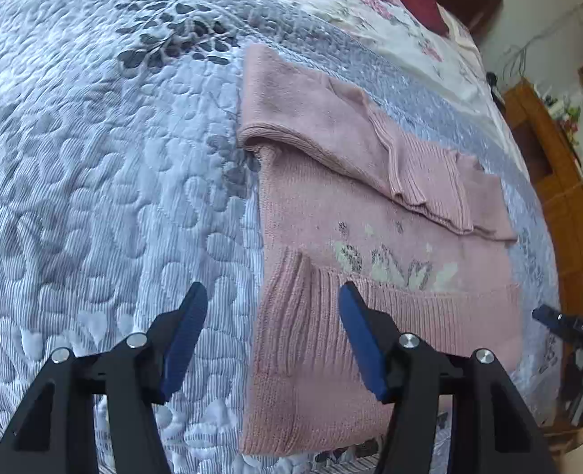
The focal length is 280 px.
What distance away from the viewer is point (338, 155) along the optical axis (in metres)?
0.25

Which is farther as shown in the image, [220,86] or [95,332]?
[220,86]

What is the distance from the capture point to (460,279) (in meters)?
0.31

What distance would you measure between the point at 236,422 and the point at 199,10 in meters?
0.43

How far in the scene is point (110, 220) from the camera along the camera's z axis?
14.6 cm

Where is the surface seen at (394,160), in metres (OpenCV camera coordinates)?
(0.117, -0.084, 0.286)

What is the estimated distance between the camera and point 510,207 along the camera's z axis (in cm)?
48.0

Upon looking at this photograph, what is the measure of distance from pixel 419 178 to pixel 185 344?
0.33m

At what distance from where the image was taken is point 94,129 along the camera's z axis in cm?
15.5

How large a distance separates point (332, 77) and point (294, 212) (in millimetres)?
240

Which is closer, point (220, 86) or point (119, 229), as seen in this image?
point (119, 229)

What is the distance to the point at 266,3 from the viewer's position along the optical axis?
0.32m

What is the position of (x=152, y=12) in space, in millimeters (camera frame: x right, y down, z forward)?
(-163, -269, 216)

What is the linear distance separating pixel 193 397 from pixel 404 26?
103.9 cm

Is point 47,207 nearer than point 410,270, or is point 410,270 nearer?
point 47,207

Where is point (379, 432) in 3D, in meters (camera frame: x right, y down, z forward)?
(0.067, 0.145, 0.158)

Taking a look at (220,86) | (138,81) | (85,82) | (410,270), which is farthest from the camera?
(410,270)

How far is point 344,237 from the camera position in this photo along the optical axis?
0.23 metres

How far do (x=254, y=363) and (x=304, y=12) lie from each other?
53.8 centimetres

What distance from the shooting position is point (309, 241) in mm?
210

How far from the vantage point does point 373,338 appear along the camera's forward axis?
85mm

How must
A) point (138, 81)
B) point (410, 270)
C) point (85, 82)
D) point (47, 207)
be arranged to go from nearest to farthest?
point (47, 207) < point (85, 82) < point (138, 81) < point (410, 270)

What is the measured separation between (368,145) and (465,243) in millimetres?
207
